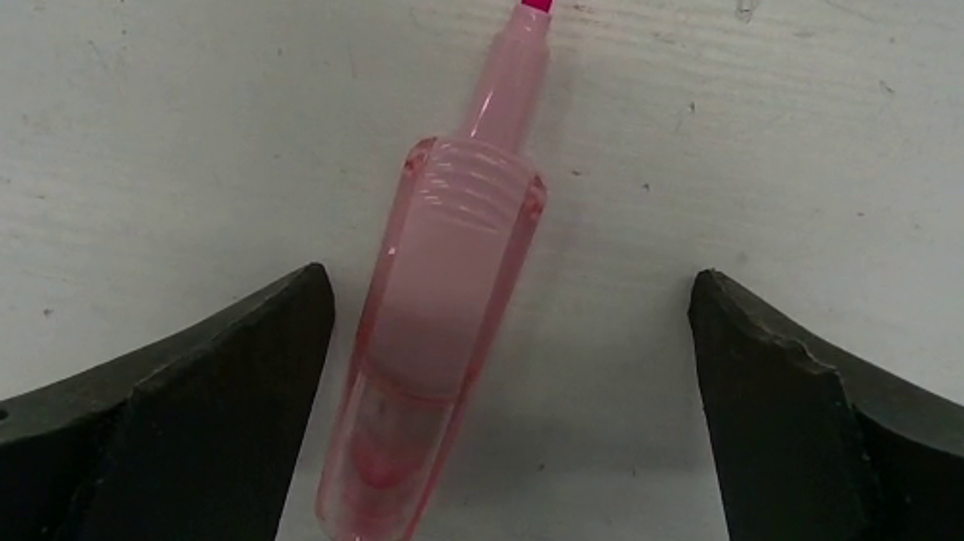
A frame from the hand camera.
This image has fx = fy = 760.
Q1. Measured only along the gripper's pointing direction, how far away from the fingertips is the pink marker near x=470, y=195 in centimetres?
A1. ~0.6 cm

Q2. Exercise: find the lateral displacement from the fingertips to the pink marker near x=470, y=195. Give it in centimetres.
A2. Left: 0.7 cm

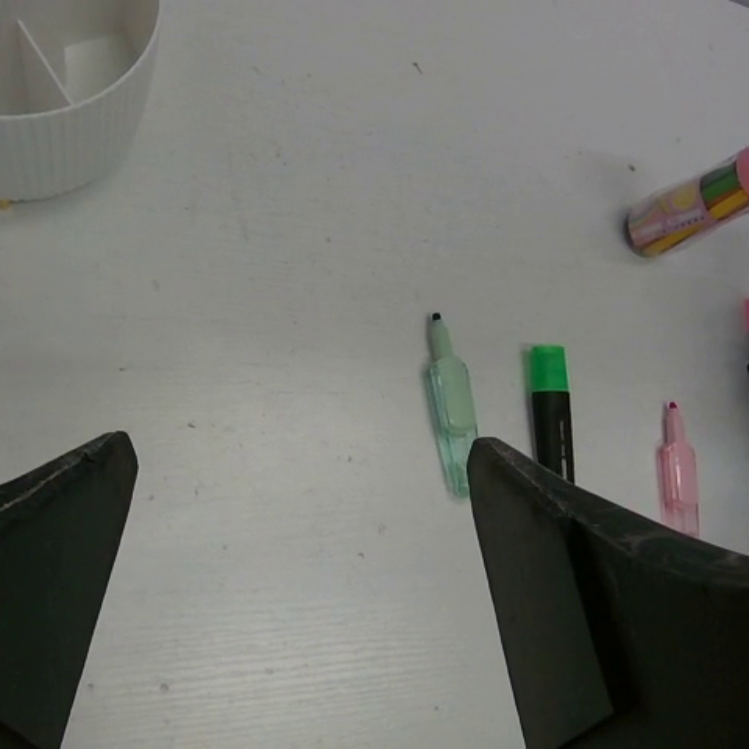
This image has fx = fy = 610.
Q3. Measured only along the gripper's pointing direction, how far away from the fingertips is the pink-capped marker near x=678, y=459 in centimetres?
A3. ~15.6 cm

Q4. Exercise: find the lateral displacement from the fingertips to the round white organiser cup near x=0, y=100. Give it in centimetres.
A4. Left: 14.7 cm

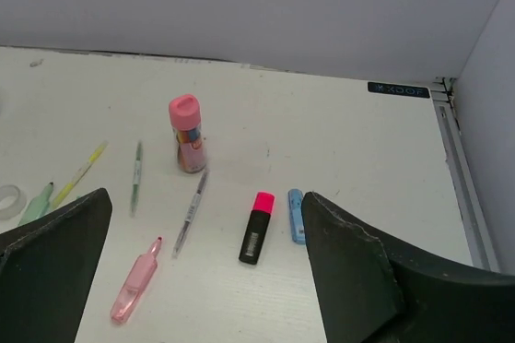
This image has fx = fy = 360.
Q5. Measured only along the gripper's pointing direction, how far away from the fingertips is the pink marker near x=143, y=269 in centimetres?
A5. ~9.6 cm

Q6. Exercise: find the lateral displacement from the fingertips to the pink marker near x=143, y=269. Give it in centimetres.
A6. Left: 9.1 cm

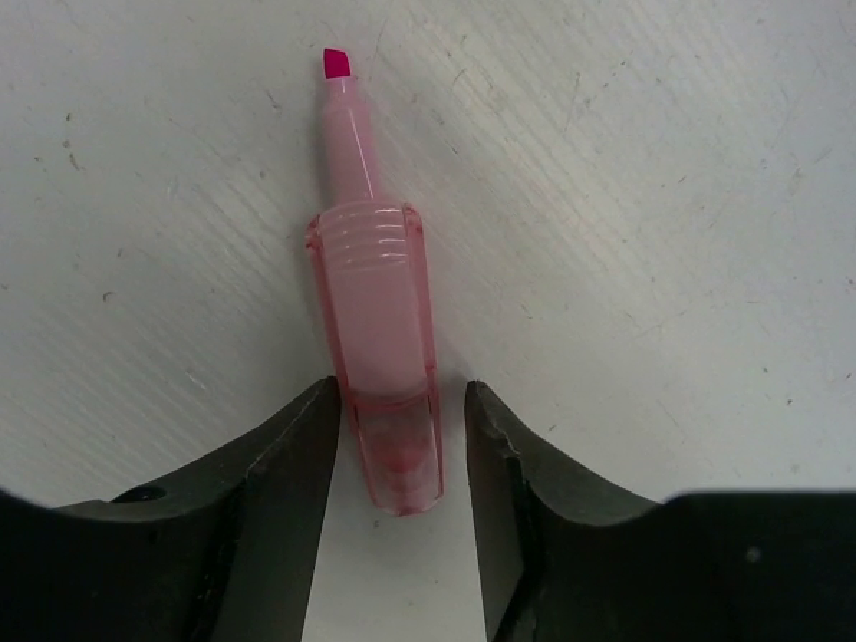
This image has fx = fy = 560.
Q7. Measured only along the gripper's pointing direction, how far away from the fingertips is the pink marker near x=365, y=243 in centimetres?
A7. ~1.3 cm

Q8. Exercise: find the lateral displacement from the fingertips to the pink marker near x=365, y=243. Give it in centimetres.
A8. Left: 0.7 cm

